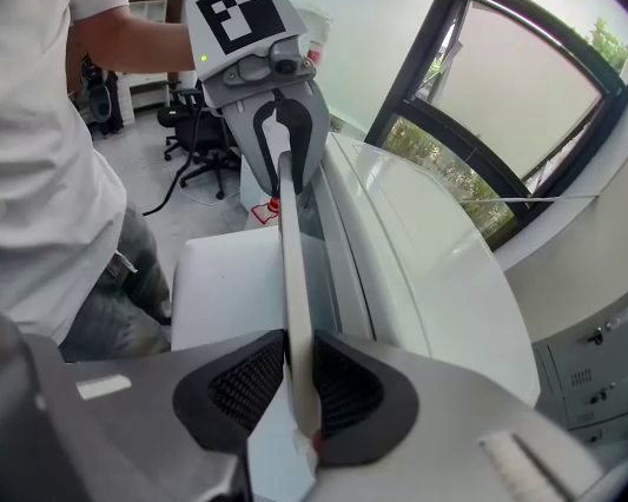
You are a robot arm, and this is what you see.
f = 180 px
Find the difference in distance from the camera, the surface at (265, 198) versus the surface at (435, 341). Tell me briefly.
With the surface at (435, 341) set to zero depth, the surface at (265, 198) sits at 0.907 m.
depth of the surface at (430, 203)
Tell me briefly.
The surface at (430, 203) appears at a camera distance of 0.181 m.
Report the depth value at the surface at (203, 172). Tell me briefly.
The depth of the surface at (203, 172) is 1.282 m.
I want to know how far the surface at (265, 198) is from the surface at (203, 172). Tell me briefly.
The 3D distance between the surface at (265, 198) and the surface at (203, 172) comes to 0.791 m.
Camera distance of the surface at (290, 167)? Tell me briefly.
The distance from the camera to the surface at (290, 167) is 0.176 m.
How far away from the viewer does the surface at (365, 225) sit? Tell me briefly.
Along the camera's viewing axis, the surface at (365, 225) is 0.131 m out.
